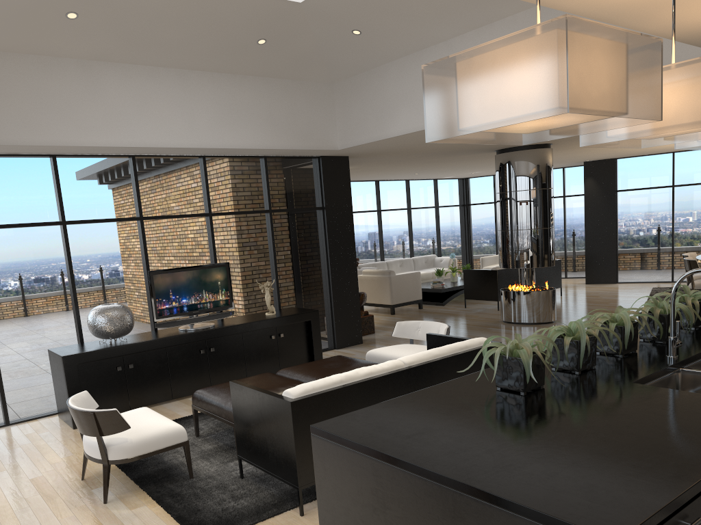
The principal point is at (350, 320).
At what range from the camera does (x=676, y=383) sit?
270 cm

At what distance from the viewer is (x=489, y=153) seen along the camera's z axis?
32.3 ft

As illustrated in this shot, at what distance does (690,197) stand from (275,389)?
11197 mm

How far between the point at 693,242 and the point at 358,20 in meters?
9.84

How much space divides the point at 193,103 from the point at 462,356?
4168 millimetres

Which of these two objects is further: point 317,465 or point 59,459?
point 59,459

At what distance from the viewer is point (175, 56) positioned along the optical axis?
6199 millimetres

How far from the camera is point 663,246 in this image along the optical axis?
12976 mm

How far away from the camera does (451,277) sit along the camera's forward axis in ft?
43.2

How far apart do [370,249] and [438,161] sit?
3.99 m

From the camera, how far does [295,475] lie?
3.77 metres

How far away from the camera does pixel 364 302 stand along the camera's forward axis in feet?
31.8

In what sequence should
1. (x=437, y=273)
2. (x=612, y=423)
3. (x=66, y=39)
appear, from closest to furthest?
1. (x=612, y=423)
2. (x=66, y=39)
3. (x=437, y=273)

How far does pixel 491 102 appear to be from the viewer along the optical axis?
183 centimetres

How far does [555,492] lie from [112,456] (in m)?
3.46

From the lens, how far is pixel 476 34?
5.88 metres

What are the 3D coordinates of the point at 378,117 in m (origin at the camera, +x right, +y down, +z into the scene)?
(0.33, -2.40, 7.14)

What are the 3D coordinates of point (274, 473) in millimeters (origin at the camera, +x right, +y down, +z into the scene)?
(-498, 1010, 3981)

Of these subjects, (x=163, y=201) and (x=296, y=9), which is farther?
(x=163, y=201)

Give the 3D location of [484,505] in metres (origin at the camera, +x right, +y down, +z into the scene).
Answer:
(0.35, 0.49, 1.60)

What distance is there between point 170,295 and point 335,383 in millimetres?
3473

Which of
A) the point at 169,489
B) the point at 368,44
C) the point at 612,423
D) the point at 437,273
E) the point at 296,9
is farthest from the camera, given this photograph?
the point at 437,273
